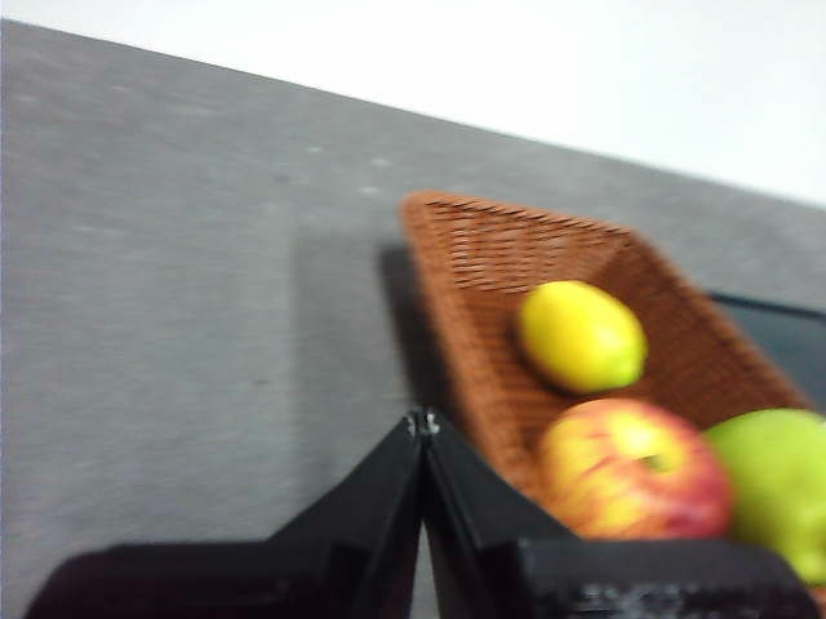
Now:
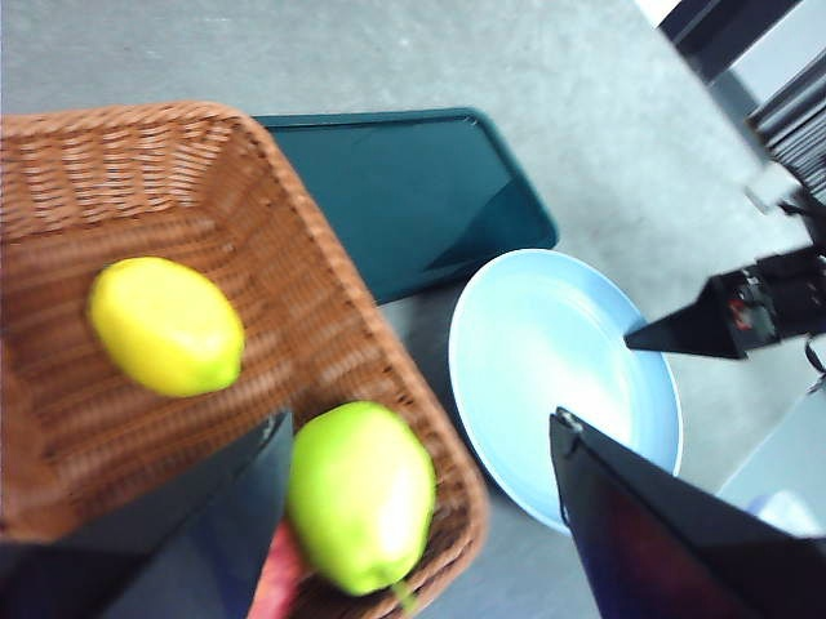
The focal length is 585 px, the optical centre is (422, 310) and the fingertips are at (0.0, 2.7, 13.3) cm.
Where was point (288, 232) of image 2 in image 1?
[668, 310]
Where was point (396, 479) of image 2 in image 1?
out of view
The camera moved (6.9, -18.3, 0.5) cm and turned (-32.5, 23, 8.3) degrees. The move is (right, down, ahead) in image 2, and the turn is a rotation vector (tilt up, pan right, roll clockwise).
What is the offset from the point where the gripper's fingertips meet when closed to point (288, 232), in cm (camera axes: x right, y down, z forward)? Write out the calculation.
In image 1: (668, 310)
Lens distortion: small
With the camera's turn undone = (668, 310) rotated by (32.5, -23, -8.3) degrees = (406, -74)
Disparity in y = -74 - 232 = -306 px
Pixels from centre = -74 - 310 = -384 px
Depth = (focal length * move down - pixels from centre * move ahead) / disparity = (585 * (-18.3) - (-384) * 0.5) / (-306) = (-10705.5 - (-192)) / (-306) = -10513.5 / (-306) = 34.4 cm
Right of the camera = (x - centre x) * depth / focal length = (288 - 422) * 34.4 / 585 = -7.9 cm
Down from the camera = (y - centre y) * depth / focal length = (232 - 310) * 34.4 / 585 = -4.6 cm
Offset = (right, down, depth) - fingertips = (-7.9, -4.6, 34.4) - (0.0, 2.7, 13.3) = (-7.9, -7.3, 21.1) cm
Between the fingers? no
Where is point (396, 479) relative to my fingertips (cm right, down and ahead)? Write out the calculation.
In image 1: out of view, so can't triangulate
Depth ~ 27.0 cm
Right of the camera = (x - centre x) * depth / focal length = (396 - 422) * 27.0 / 585 = -1.2 cm
Down from the camera = (y - centre y) * depth / focal length = (479 - 310) * 27.0 / 585 = 7.8 cm
Offset = (right, down, depth) - fingertips = (-1.2, 7.8, 27.0) - (0.0, 2.7, 13.3) = (-1.2, 5.1, 13.7) cm
Between the fingers? no
